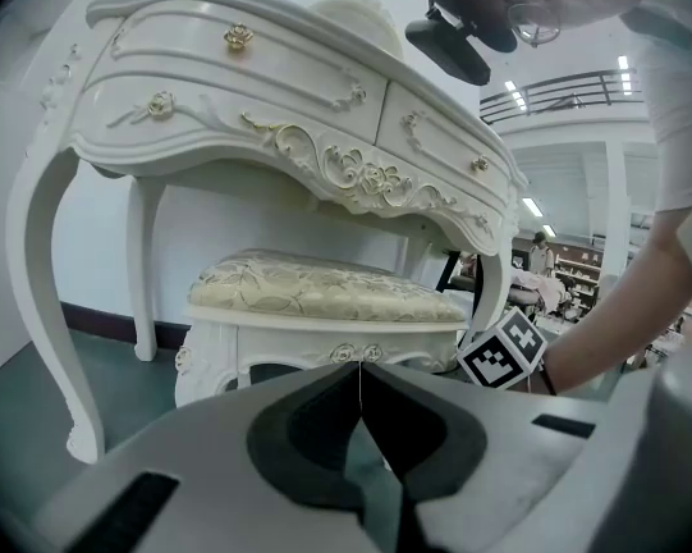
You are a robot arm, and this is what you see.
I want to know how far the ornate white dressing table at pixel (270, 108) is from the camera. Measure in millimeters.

159 millimeters

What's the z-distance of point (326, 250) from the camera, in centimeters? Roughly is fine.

67 centimeters

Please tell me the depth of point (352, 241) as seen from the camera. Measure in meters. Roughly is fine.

0.70 meters

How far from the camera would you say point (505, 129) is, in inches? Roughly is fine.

72 inches

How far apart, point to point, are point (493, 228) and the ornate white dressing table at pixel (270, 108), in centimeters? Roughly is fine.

43 centimeters

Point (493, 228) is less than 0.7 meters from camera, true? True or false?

True

